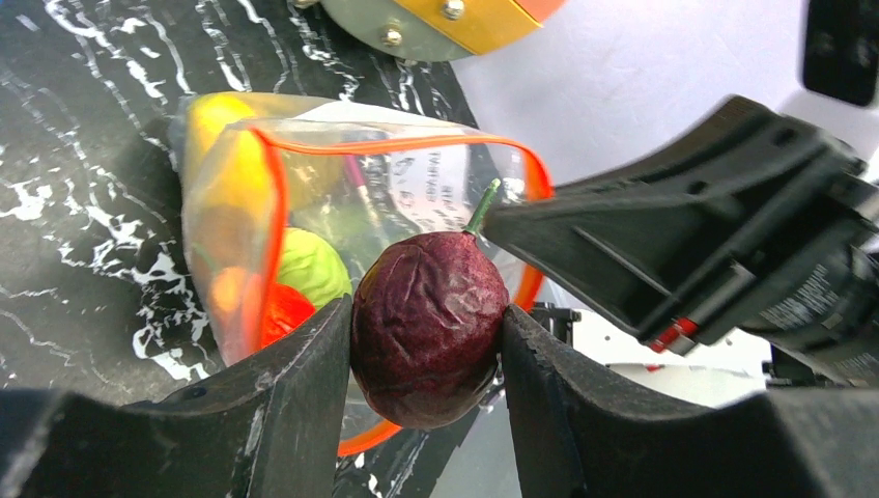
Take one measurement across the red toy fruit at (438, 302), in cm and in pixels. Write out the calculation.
Physical size ≈ 4.5 cm
Edge pixels: (353, 298), (505, 306)
Apparent size = √((505 - 353)² + (306 - 298)²) = 152 px
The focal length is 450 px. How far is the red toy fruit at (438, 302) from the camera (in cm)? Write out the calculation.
Distance from the camera = focal length × physical size / apparent size = 450 × 4.5 / 152 = 13.3 cm
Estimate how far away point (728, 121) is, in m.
0.181
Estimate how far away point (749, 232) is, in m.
0.166
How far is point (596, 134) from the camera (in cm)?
65.4
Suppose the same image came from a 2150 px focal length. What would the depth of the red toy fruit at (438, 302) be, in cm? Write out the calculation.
Distance from the camera = focal length × physical size / apparent size = 2150 × 4.5 / 152 = 63.7 cm
